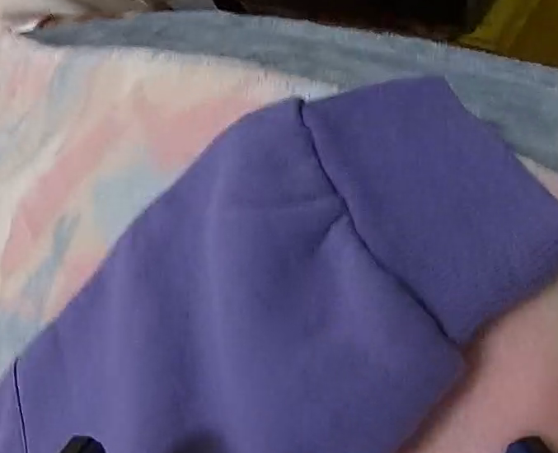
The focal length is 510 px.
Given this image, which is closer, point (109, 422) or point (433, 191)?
point (433, 191)

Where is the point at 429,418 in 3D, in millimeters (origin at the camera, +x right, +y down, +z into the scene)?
(37, 46, 113)

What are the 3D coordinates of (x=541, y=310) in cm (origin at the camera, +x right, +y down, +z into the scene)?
(6.2, 1.8, 10.7)

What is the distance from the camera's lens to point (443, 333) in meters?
0.12

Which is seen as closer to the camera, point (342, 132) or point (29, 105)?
point (342, 132)

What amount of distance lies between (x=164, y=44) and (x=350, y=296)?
0.28 metres

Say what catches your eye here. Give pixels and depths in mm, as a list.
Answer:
- sleeve [236,357]: 142 mm

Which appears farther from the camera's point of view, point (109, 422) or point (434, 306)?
point (109, 422)

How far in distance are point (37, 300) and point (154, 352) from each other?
12.9 centimetres

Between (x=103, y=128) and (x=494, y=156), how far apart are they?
22.5 centimetres

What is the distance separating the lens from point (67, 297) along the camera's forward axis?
0.24 m

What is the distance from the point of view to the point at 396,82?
167mm

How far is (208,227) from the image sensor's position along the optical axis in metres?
0.17

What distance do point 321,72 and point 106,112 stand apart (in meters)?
0.14

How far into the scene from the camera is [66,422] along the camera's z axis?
19.4 cm

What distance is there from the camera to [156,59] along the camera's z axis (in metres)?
0.28

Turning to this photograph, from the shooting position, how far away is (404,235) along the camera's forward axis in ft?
0.44

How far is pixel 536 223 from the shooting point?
11.4 centimetres
